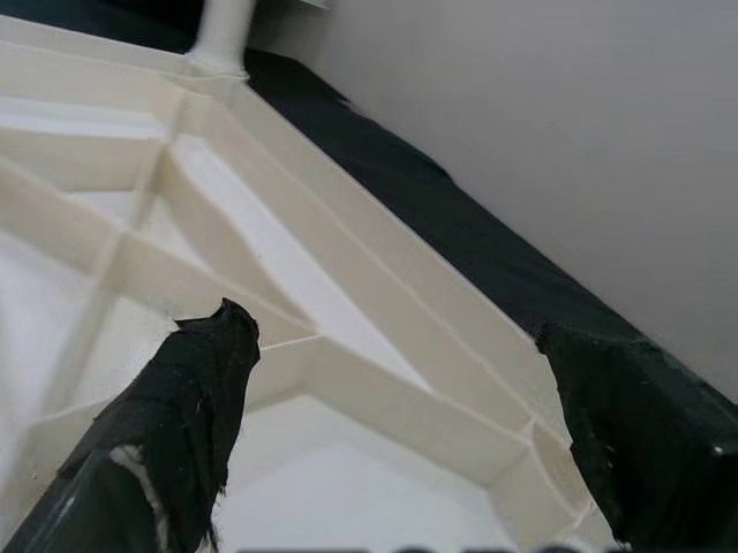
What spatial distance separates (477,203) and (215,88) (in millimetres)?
345

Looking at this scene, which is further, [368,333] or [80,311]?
[368,333]

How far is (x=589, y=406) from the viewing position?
83 mm

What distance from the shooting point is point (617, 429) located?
2.97 inches

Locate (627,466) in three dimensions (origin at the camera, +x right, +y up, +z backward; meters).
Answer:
(0.040, -0.029, -0.072)

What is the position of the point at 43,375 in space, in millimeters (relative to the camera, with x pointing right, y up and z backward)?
(-112, -33, -159)

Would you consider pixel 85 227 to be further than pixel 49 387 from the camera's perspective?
Yes

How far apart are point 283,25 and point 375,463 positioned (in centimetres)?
83.2

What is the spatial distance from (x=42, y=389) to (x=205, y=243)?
4.93 inches

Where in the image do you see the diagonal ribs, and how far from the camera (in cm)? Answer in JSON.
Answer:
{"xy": [236, 270], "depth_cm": 25.8}

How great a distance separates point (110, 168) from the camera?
0.855ft

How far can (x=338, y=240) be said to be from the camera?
300 mm

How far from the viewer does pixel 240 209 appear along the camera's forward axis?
1.015 feet

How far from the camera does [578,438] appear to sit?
84mm

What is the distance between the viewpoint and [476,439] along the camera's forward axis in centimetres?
21.0

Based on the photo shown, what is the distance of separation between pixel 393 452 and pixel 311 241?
0.486 feet

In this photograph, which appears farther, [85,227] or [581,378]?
[85,227]

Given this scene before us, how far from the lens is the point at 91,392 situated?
0.17 meters
